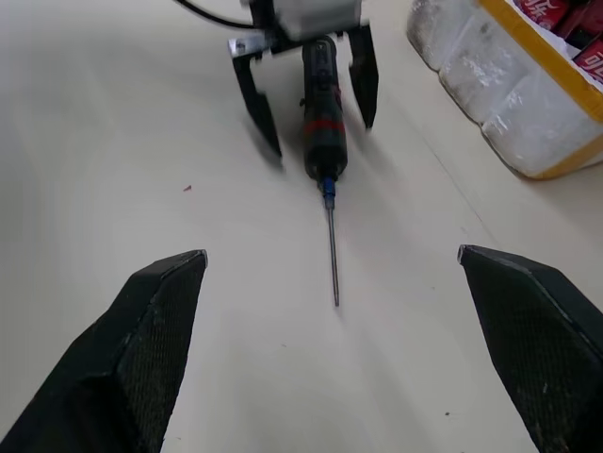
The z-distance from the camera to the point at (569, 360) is 6.1 centimetres.
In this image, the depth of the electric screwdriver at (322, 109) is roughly 29.2 centimetres.
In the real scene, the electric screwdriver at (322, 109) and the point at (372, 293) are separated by 14.7 centimetres, point to point.
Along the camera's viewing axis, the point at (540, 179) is 36.6 centimetres out.
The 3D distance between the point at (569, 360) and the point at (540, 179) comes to 37.0 centimetres.
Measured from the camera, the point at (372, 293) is 25.9 centimetres away.
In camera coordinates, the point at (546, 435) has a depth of 6.6 centimetres.
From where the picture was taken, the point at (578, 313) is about 6.3 centimetres away.
